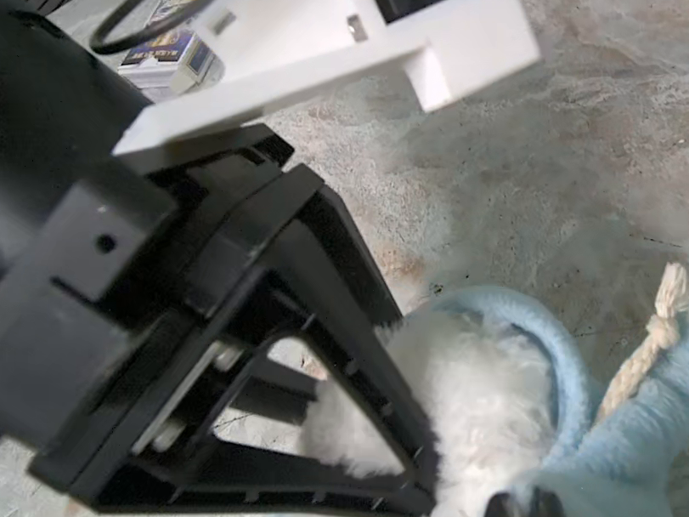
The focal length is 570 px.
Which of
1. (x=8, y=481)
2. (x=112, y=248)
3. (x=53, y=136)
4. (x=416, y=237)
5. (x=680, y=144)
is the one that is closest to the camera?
(x=112, y=248)

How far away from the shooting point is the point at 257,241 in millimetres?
123

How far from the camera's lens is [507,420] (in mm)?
138

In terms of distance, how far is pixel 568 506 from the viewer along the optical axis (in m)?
0.101

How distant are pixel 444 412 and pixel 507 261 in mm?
125

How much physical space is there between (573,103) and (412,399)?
19.5cm

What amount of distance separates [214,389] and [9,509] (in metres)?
0.250

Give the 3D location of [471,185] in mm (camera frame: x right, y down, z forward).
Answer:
(66, -35, 289)

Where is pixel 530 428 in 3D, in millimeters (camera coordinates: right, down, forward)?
(45, 39, 135)

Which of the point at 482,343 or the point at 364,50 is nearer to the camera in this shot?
the point at 364,50

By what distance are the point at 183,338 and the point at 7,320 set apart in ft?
0.089

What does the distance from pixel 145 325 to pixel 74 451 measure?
30 mm

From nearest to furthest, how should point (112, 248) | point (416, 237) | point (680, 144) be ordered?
1. point (112, 248)
2. point (680, 144)
3. point (416, 237)

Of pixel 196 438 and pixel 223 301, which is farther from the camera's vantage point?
pixel 196 438

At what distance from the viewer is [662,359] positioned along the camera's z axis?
130mm

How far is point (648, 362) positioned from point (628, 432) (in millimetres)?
20

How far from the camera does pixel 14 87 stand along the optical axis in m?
0.140

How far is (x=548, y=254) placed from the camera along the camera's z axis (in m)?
0.251

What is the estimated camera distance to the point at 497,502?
8.9 cm

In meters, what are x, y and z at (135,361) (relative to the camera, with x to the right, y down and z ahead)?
(-0.037, 0.018, 0.130)

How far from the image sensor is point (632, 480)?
0.376 ft

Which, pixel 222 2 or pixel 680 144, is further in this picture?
pixel 680 144

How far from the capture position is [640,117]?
0.254 meters
